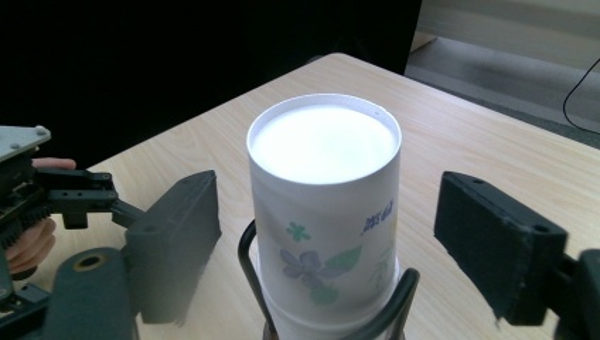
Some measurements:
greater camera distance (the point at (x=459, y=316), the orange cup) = not in frame
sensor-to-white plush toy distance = not in view
true distance the point at (x=329, y=176) to the top cup at (x=326, y=206) = 10 millimetres
